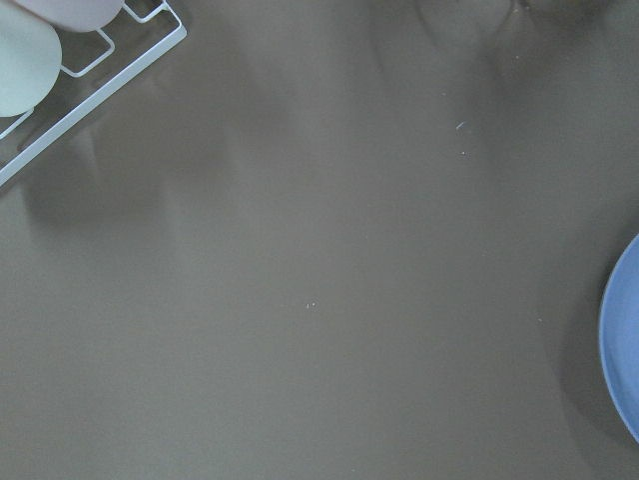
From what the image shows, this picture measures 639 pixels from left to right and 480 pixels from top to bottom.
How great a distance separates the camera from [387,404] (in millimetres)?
357

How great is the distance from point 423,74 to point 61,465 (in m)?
0.427

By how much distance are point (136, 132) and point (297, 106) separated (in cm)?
13.7

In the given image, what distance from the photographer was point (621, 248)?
14.24 inches

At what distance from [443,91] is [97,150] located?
0.961 ft

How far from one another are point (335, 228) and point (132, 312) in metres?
0.177

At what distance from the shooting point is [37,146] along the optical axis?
1.268ft

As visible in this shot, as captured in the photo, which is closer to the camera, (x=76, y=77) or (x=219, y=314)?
(x=219, y=314)

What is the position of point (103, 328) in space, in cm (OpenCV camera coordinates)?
(-17.4, 6.9, 37.4)

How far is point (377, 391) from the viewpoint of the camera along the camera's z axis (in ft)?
1.176

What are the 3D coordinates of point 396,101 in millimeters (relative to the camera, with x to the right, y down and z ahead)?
(63, -116, 383)

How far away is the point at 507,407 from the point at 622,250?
152mm

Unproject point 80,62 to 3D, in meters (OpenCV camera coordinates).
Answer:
(-0.204, -0.154, 0.395)

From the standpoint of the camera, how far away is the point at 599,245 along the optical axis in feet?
1.190

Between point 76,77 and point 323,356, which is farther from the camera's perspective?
point 76,77

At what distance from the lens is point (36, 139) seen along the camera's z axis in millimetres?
393

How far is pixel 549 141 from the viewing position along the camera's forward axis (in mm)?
373

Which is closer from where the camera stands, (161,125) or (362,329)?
(362,329)

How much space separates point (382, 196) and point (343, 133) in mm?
61

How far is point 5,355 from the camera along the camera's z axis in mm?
375

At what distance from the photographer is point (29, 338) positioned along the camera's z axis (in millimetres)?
376
